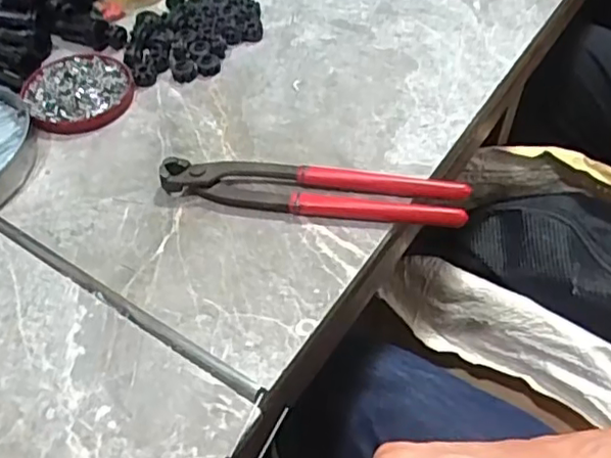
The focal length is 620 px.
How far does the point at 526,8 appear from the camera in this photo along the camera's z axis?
21.43 inches

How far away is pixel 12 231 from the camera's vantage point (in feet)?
1.35

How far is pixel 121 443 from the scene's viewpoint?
0.32m

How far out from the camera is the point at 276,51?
52.2 centimetres

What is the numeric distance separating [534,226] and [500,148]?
0.08 metres

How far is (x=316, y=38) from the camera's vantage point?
529 mm

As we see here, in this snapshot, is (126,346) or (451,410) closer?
(126,346)

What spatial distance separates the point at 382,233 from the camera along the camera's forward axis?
0.40 metres

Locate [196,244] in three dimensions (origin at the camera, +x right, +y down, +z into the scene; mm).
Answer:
(-70, 10, 403)

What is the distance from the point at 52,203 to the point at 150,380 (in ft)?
0.51

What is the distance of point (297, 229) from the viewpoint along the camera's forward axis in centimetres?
40.6

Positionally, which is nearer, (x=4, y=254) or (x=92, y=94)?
(x=4, y=254)

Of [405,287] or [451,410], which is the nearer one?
[451,410]

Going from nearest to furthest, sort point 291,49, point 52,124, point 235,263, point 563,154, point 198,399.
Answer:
point 198,399
point 235,263
point 52,124
point 291,49
point 563,154

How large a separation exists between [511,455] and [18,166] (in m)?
0.35

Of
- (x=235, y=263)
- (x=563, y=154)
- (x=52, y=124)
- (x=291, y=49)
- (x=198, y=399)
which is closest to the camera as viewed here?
(x=198, y=399)

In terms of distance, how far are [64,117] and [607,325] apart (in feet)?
1.62

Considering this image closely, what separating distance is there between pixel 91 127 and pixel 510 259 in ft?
1.31

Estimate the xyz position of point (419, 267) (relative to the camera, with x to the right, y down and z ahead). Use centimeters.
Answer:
(11.8, 4.0, 64.6)

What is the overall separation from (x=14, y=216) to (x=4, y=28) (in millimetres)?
197

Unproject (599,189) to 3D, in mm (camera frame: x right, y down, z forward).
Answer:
(299, -40, 628)

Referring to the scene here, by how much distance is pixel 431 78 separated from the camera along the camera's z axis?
1.618 ft

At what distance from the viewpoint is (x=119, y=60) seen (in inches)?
19.78
